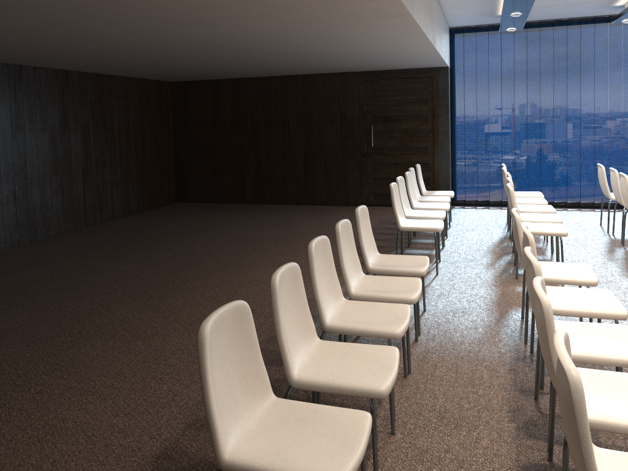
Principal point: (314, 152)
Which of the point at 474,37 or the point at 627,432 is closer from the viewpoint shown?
the point at 627,432

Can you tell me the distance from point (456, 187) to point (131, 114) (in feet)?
19.5

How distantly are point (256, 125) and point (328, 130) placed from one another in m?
1.44

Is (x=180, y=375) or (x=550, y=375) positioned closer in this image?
(x=550, y=375)

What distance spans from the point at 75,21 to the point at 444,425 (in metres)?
3.99

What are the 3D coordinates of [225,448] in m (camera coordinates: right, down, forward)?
(-0.30, 0.99, 1.81)

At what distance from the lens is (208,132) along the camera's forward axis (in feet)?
35.1

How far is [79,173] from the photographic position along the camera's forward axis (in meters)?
8.38

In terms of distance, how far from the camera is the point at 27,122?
744cm

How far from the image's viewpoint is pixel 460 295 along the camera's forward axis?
15.7 ft

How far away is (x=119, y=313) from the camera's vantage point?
4.57m

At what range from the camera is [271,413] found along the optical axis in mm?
2073

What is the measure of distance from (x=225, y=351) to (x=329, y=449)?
50 centimetres

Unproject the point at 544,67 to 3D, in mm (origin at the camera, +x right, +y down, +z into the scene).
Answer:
(3849, -1416, 8983)

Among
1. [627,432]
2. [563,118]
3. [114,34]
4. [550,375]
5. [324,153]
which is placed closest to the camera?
[627,432]

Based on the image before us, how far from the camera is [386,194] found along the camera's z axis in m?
9.75

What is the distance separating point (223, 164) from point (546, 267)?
755 cm

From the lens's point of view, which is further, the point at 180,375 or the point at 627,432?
the point at 180,375

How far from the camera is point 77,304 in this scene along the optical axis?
483cm

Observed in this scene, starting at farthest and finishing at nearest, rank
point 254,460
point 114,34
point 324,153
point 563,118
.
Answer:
point 324,153
point 563,118
point 114,34
point 254,460

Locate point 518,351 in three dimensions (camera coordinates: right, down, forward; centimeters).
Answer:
(138, 134, 362)

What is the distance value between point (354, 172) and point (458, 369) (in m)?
6.54

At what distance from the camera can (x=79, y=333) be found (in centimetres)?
415
